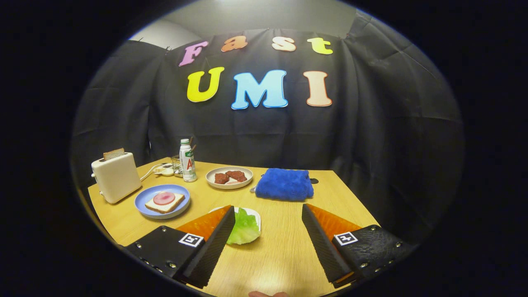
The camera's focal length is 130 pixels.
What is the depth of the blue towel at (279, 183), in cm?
42.4
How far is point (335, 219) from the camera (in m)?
0.096
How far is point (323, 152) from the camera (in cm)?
76.0
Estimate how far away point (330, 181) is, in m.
0.528
